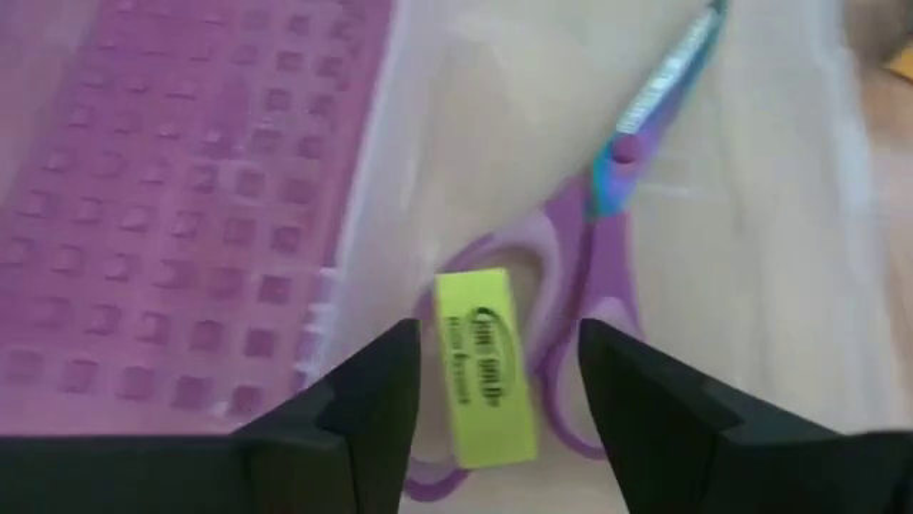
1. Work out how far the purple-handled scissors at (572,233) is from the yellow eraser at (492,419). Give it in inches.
2.3
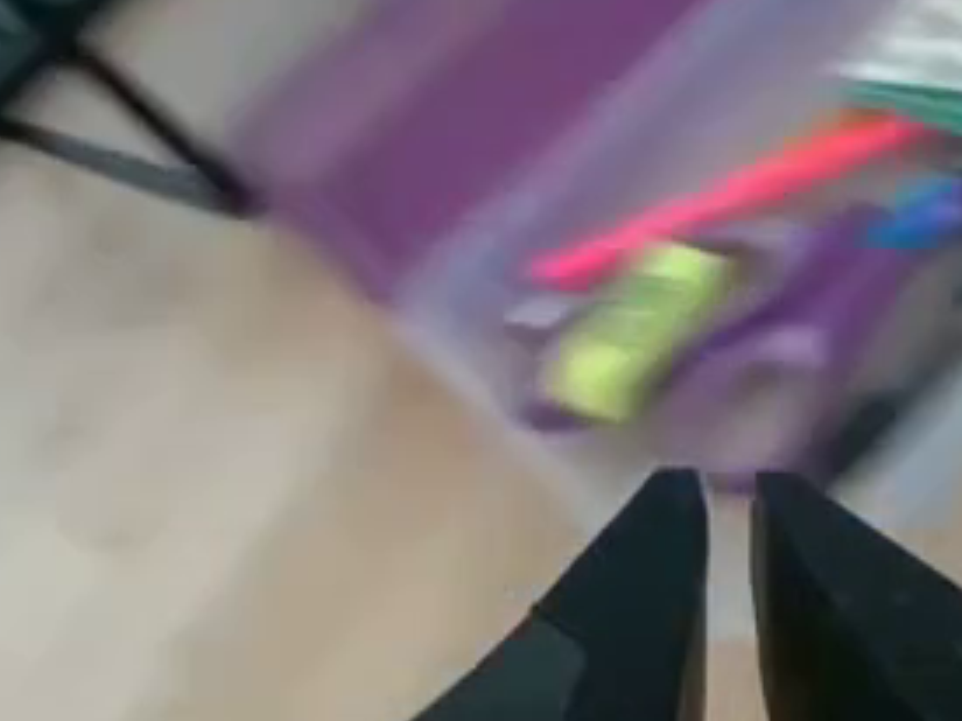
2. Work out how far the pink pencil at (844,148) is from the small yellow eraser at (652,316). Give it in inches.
2.7
